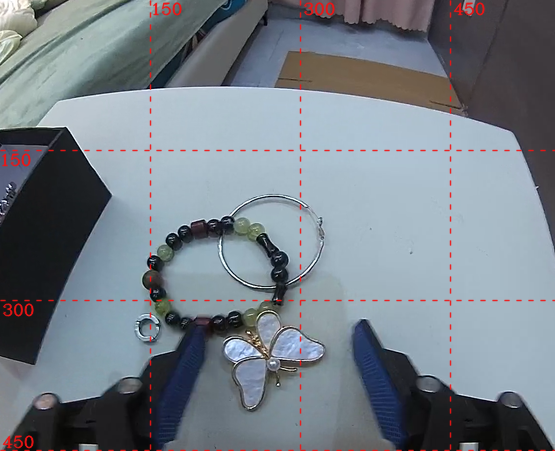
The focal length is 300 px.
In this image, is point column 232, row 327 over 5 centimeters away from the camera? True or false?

true

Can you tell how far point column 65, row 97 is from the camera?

I'd estimate 28 centimeters.

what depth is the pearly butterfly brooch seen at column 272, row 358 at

Depth: 12 centimeters.

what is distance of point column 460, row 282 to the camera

It's about 13 centimeters away.

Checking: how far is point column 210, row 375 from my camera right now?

Its depth is about 11 centimeters.

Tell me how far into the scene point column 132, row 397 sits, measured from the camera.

About 7 centimeters from the camera.

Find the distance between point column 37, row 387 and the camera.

Somewhere near 11 centimeters.

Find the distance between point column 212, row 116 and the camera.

It's roughly 20 centimeters from the lens.

